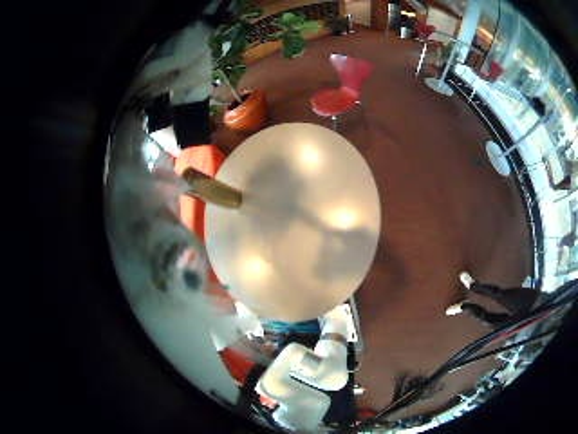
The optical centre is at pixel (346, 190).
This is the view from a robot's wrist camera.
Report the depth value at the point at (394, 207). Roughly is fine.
roughly 1.26 m

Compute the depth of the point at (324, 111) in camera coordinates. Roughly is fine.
roughly 1.11 m

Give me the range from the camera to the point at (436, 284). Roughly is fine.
roughly 0.97 m

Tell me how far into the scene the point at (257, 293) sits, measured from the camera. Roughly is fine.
roughly 0.39 m

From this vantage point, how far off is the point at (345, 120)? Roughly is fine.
roughly 1.66 m

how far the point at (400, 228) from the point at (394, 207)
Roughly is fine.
roughly 0.21 m

